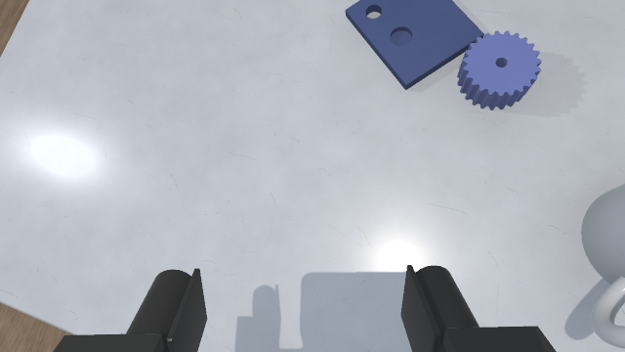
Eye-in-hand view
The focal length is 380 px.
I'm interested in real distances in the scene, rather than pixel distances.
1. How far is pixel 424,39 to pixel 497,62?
2.2 inches.
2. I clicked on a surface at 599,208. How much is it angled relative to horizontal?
88 degrees.
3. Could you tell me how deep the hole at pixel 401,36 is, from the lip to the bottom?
0.2 inches.
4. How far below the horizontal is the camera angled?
72 degrees.
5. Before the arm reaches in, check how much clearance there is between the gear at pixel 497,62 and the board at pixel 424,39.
0.2 inches.
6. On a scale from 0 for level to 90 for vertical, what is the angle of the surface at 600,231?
88 degrees.
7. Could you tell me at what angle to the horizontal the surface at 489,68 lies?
0 degrees.
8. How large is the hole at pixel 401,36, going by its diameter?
0.7 inches.
